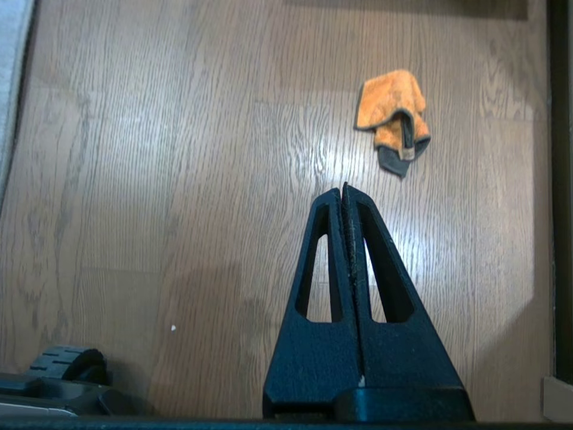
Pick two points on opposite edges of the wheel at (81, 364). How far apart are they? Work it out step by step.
True size ≈ 9.4 cm
Endpoints: (36, 359), (106, 367)
Size in the image = sqrt((106 - 36)^2 + (367 - 359)^2) = 70 px
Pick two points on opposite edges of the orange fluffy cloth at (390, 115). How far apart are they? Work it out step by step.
True size ≈ 15.7 cm
Endpoints: (375, 78), (411, 162)
Size in the image = sqrt((411 - 375)^2 + (162 - 78)^2) = 91 px
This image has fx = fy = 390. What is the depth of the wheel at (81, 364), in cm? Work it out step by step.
Depth = focal length * true size / size in the image = 390 * 9.4 / 70 = 52.4 cm
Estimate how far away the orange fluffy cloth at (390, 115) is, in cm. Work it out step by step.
Depth = focal length * true size / size in the image = 390 * 15.7 / 91 = 67.3 cm
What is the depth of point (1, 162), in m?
0.629
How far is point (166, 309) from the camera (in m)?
0.607
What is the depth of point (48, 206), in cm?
63.0
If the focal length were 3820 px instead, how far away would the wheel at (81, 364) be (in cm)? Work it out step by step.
Depth = focal length * true size / size in the image = 3820 * 9.4 / 70 = 513.0 cm
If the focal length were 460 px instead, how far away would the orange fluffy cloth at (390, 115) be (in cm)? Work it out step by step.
Depth = focal length * true size / size in the image = 460 * 15.7 / 91 = 79.4 cm
